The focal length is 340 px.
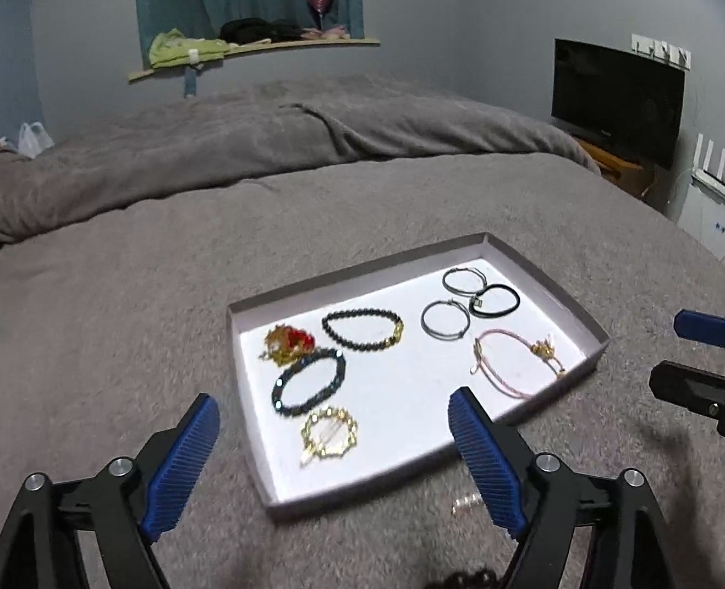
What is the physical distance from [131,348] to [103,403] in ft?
0.227

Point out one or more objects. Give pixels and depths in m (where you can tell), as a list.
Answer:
- black band (496, 300)
- grey fleece blanket (115, 301): 0.339 m
- shallow grey cardboard tray (544, 279): 0.303 m
- pink cord bracelet (517, 364)

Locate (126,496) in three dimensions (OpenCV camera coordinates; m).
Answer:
(-0.055, 0.048, 0.054)

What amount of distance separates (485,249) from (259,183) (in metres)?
0.435

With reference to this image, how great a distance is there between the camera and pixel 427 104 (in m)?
0.718

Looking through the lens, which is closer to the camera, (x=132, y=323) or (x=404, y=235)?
(x=132, y=323)

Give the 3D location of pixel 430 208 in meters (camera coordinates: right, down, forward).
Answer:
(0.103, -0.130, 0.493)

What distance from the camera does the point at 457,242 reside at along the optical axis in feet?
1.168

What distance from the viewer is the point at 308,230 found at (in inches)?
17.73

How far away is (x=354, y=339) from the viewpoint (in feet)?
0.966

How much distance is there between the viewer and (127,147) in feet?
2.102

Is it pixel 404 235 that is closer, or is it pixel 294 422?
pixel 294 422

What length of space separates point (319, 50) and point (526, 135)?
1.682 metres

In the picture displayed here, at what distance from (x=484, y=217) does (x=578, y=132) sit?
1.356m

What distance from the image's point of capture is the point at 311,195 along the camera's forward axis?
544 millimetres

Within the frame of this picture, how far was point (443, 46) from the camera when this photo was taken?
1.940 metres

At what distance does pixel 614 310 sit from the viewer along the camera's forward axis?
0.303 meters

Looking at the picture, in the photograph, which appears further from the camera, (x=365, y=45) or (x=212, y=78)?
(x=365, y=45)
